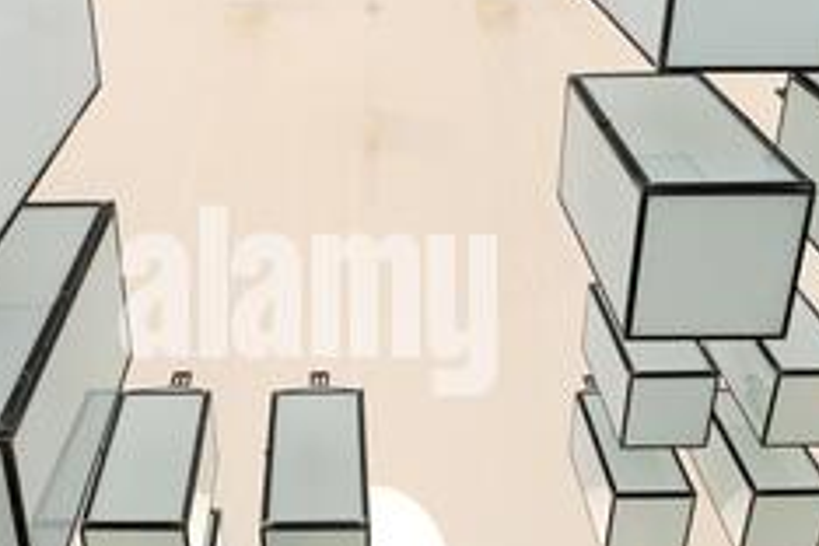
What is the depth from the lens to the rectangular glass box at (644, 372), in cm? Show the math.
Opposite edges: (590, 285), (704, 444)
Real span across the line of sight: about 38.4 cm
Span in pixels = sqrt((704 - 590)^2 + (444 - 285)^2) = 196 px
Focal length: about 1150 px
Distance = focal length * real span / span in pixels = 1150 * 38.4 / 196 = 225.3 cm
